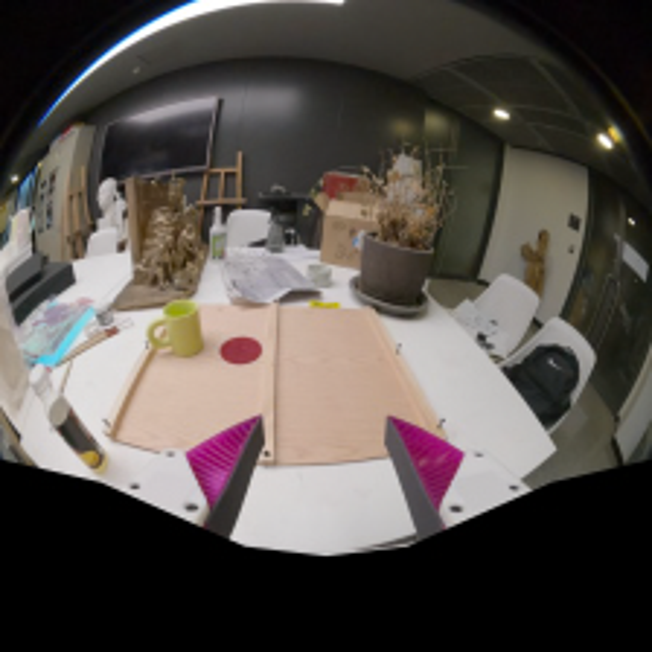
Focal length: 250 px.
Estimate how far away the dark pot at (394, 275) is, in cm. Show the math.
Physical span ≈ 19.1 cm
Edges: (361, 264), (423, 279)
Span in pixels = sqrt((423 - 361)^2 + (279 - 264)^2) = 64 px
Depth = focal length * physical span / span in pixels = 250 * 19.1 / 64 = 74.6 cm
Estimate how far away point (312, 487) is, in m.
0.291
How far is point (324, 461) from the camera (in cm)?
32.6
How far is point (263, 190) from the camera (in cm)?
225.4
